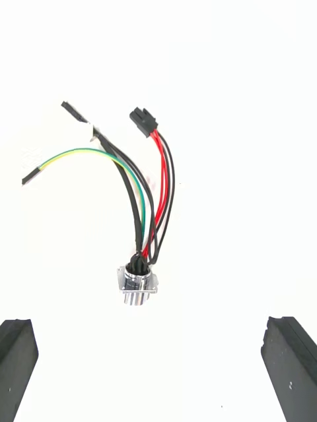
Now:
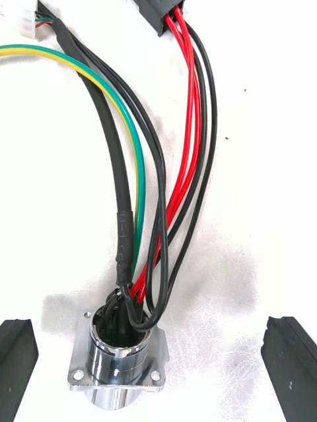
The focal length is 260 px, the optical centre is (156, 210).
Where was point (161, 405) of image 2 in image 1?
[157, 316]
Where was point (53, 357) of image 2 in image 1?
[105, 296]
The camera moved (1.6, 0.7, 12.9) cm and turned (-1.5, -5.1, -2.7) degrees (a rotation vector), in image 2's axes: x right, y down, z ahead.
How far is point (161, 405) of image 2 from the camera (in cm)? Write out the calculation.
Same point in image 1: (157, 316)
Lens distortion: too large to triangulate
Depth ≈ 11.3 cm
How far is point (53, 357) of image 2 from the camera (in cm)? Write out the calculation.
Same point in image 1: (105, 296)
Lens distortion: small
With the camera's turn undone = (105, 296) rotated by (1.5, 5.1, 2.7) degrees = (125, 285)
Parallax in x = 125 − 53 = 72 px
Pixels from centre = 125 − 156 = -31 px
Depth = (focal length × move right − pixels from centre × move ahead) / parallax = (260 × 1.6 − (-31) × 12.9) / 72 = (416 − (-399.9)) / 72 = 815.9 / 72 = 11.3 cm
